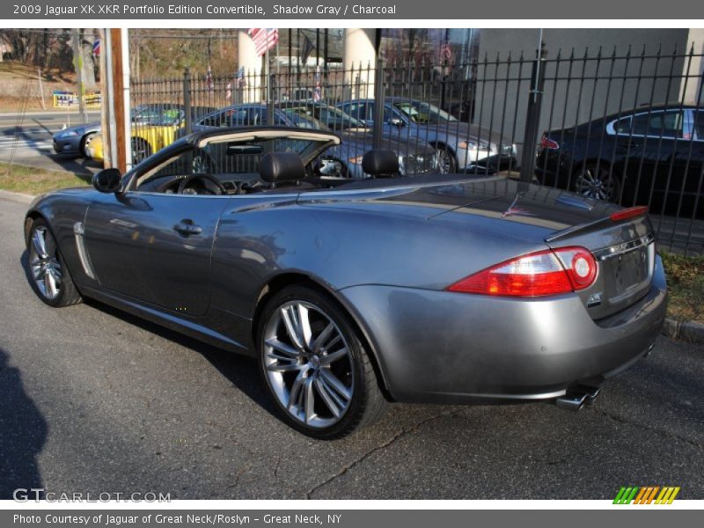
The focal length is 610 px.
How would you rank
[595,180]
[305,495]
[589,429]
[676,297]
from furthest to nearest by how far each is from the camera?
1. [595,180]
2. [676,297]
3. [589,429]
4. [305,495]

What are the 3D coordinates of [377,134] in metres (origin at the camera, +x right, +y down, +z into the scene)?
(0.33, -1.73, 8.15)

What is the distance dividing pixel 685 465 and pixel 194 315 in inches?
105

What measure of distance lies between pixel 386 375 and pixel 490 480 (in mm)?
653

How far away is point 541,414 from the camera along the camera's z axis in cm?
327

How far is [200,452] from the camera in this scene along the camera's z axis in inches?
115

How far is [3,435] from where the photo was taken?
306 centimetres

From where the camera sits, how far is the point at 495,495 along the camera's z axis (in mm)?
2592

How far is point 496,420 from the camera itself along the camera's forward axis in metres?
3.22

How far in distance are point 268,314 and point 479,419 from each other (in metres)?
1.24

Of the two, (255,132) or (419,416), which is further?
(255,132)

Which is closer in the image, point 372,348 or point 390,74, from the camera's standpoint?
point 372,348

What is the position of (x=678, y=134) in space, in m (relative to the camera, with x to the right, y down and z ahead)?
(4.14, -1.64, 7.73)

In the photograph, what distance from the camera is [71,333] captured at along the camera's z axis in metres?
4.51

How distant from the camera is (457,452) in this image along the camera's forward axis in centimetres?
291

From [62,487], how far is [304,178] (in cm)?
223

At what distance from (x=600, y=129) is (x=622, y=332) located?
683cm

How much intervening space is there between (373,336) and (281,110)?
7.47 metres

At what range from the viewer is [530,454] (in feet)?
9.50

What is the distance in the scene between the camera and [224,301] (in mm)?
3332

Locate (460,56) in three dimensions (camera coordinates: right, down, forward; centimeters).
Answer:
(332, -633, 1866)

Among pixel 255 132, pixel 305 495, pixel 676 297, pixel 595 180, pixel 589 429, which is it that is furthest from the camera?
pixel 595 180

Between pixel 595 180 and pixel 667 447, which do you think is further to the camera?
pixel 595 180
